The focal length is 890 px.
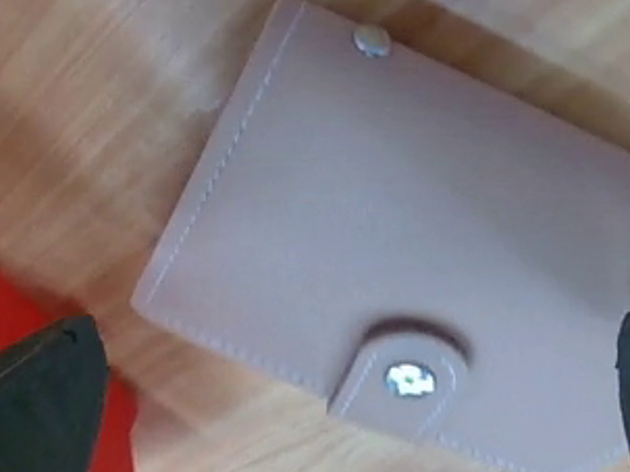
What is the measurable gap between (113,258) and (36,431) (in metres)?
0.081

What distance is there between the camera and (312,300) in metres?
0.167

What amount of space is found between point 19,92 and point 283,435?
110mm

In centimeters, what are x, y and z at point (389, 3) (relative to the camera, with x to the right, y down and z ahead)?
(1.2, -3.8, 14.3)

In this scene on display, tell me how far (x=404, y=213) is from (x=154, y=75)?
52mm

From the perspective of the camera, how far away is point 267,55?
0.139 meters

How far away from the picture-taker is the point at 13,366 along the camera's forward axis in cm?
11.8

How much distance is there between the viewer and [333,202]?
15.0 cm

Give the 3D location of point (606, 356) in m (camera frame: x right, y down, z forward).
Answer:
(0.055, 0.023, 0.165)

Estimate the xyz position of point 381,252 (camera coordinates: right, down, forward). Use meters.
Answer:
(0.012, 0.003, 0.156)

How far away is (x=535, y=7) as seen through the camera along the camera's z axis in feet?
0.457

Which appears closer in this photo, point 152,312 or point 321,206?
point 321,206

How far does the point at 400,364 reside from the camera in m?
0.171

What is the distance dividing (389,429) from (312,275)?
0.140ft

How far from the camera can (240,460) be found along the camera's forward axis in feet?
0.795

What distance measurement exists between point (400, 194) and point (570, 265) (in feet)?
0.107

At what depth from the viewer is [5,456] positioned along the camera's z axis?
0.357ft

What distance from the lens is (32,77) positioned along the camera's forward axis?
0.167m

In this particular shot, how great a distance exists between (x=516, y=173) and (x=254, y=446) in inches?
4.78
